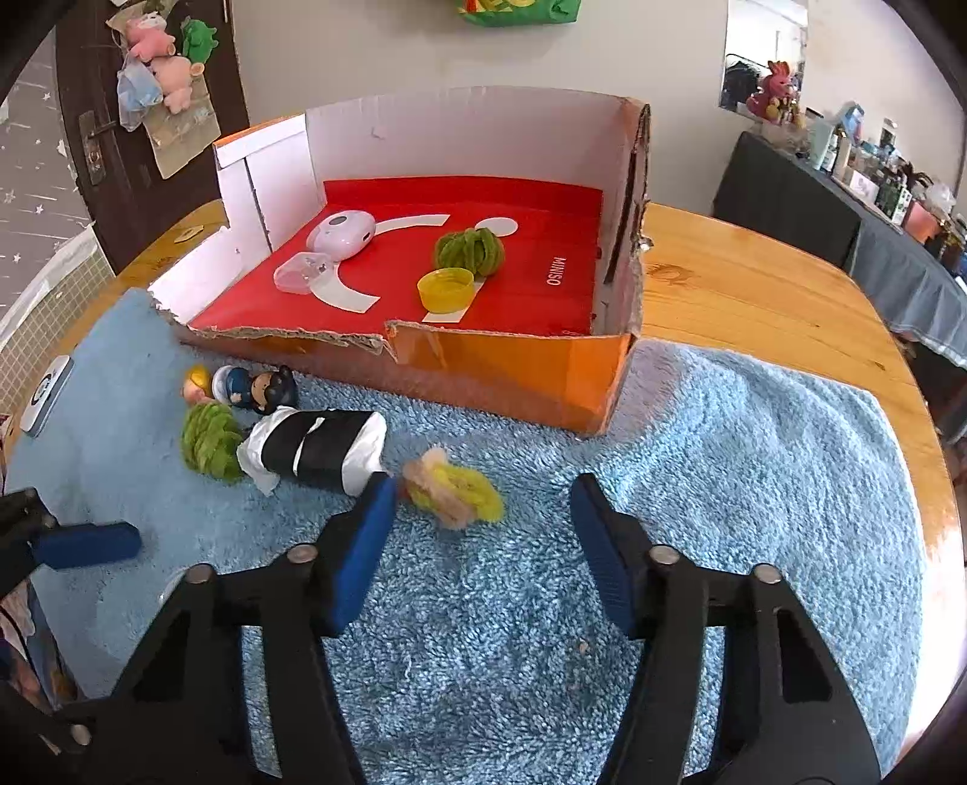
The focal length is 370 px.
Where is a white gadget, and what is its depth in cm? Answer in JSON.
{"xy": [339, 232], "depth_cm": 22.9}
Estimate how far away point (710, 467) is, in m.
0.132
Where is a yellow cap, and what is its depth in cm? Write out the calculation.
Position in the image: (446, 290)
Edge pixels: (417, 290), (474, 290)
Span in the image = 474 - 417 = 57 px
Real span ≈ 3.0 cm
Distance from the camera = focal length × real span / span in the image = 370 × 3.0 / 57 = 19.5 cm
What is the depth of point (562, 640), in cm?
9.6
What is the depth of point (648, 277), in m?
0.230
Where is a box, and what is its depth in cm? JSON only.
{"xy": [514, 368], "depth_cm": 11.6}
